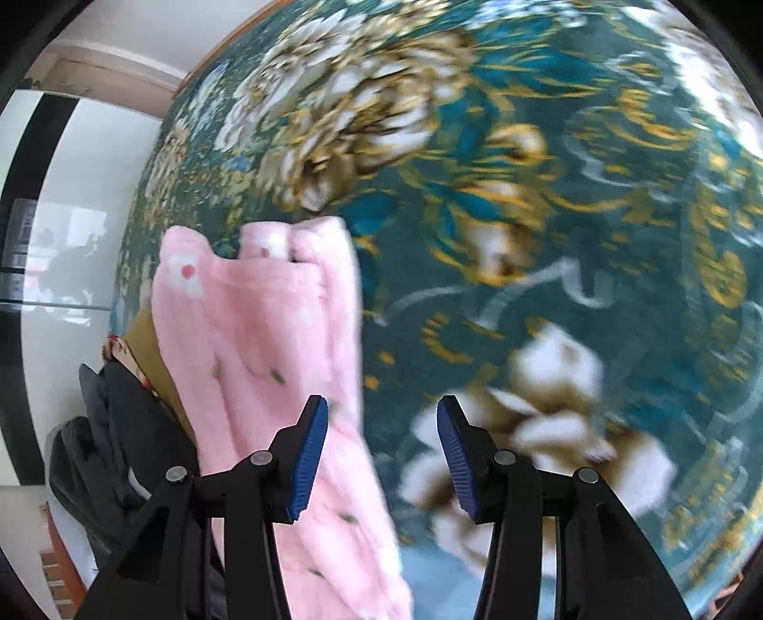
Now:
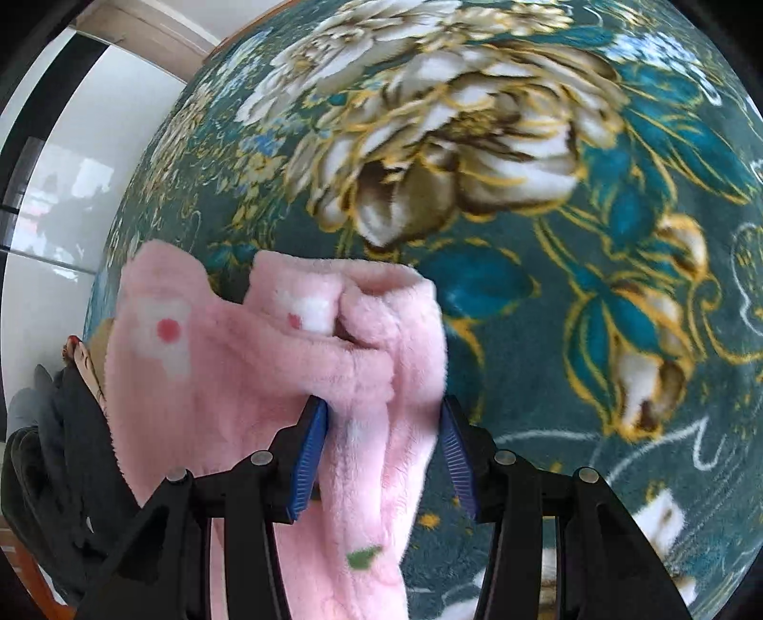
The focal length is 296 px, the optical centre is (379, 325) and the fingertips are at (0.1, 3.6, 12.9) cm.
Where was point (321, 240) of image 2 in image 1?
[283, 217]
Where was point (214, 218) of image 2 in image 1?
[212, 225]
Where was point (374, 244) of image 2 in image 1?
[313, 211]
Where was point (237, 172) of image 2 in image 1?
[224, 188]
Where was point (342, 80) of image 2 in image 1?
[286, 105]
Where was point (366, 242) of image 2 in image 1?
[308, 211]
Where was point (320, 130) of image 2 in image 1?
[276, 146]
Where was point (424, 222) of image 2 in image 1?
[338, 188]
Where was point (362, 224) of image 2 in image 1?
[305, 201]
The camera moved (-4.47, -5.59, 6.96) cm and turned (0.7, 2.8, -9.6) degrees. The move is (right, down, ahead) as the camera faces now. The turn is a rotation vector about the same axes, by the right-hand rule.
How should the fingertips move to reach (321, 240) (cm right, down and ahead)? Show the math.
Match in image 1: (283, 217)
Lens distortion: too large to triangulate
Depth by eye ≈ 16.4 cm
Right of the camera ≈ -3.4 cm
Down from the camera ≈ -5.0 cm
From the fingertips = (right, down, depth) − fingertips = (-3.4, -5.0, 16.4) − (0.1, 3.6, 12.9) = (-3.5, -8.6, 3.5) cm
Would the fingertips close on that exact spot? no
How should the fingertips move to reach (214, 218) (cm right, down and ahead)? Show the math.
Match in image 1: (212, 225)
Lens distortion: too large to triangulate
Depth by eye ≈ 23.3 cm
Right of the camera ≈ -15.6 cm
Down from the camera ≈ -10.1 cm
From the fingertips = (right, down, depth) − fingertips = (-15.6, -10.1, 23.3) − (0.1, 3.6, 12.9) = (-15.7, -13.7, 10.4) cm
Would the fingertips close on that exact spot? no
